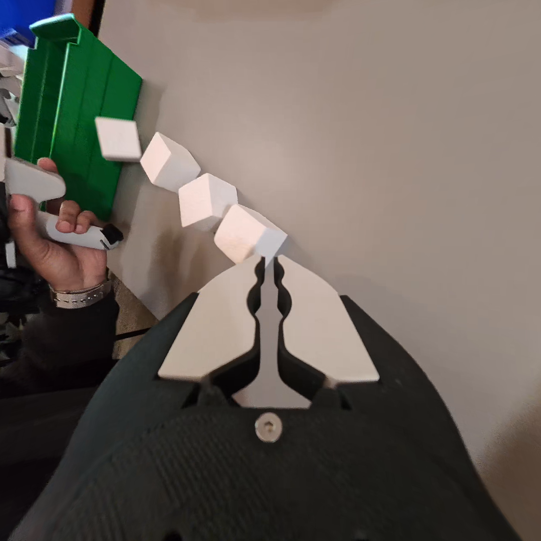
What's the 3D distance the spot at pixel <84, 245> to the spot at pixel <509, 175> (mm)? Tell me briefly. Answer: About 429 millimeters, straight-line.
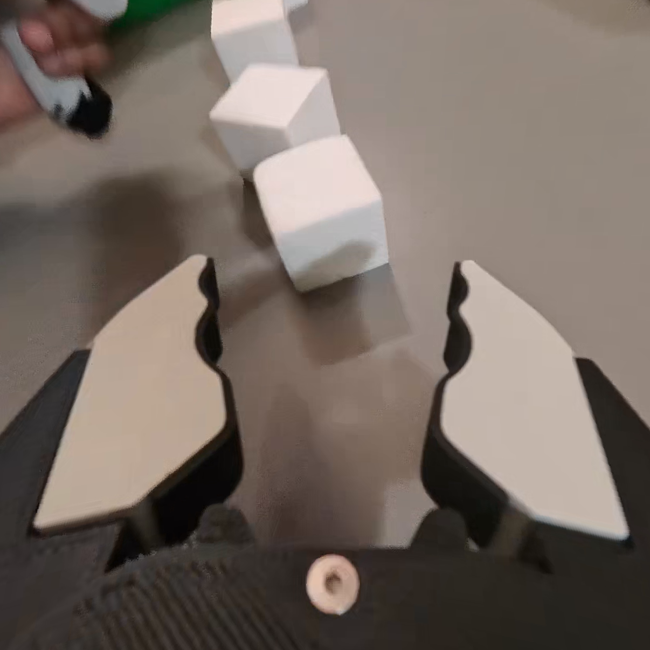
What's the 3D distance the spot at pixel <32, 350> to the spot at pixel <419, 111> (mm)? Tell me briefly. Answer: About 264 millimeters, straight-line.
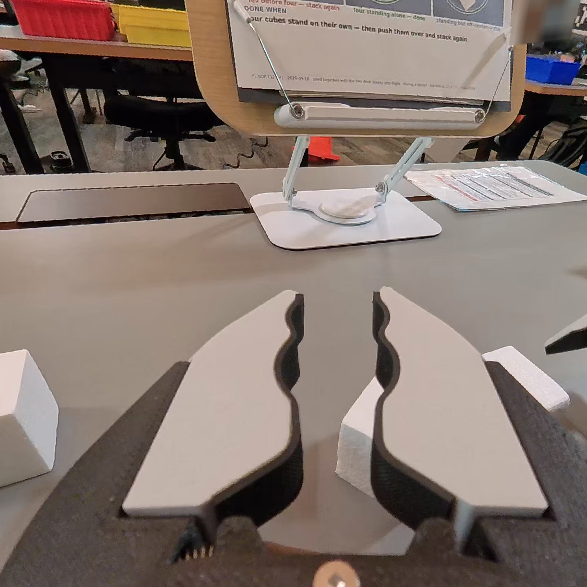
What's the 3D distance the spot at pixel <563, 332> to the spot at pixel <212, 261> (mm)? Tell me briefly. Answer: About 319 millimeters, straight-line.
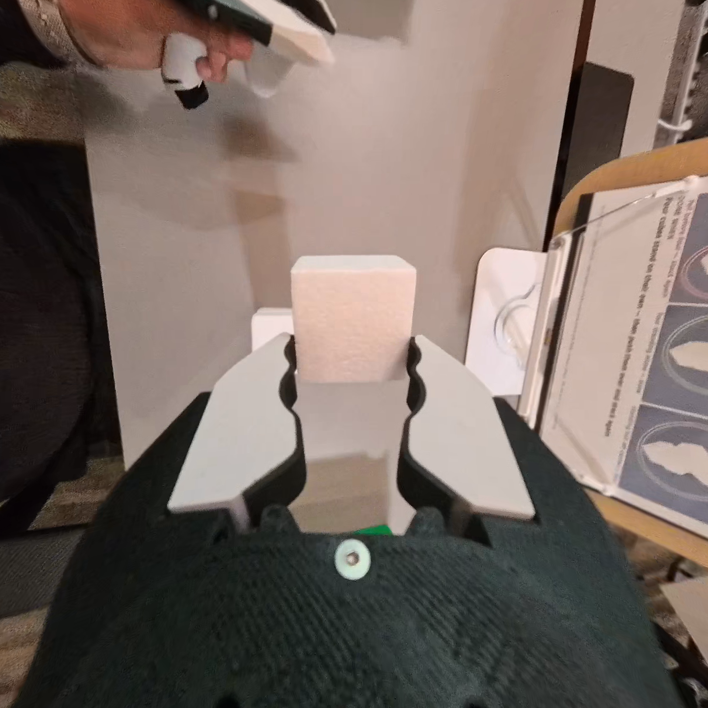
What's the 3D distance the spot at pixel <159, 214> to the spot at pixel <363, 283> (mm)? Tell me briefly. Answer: About 327 millimeters, straight-line.
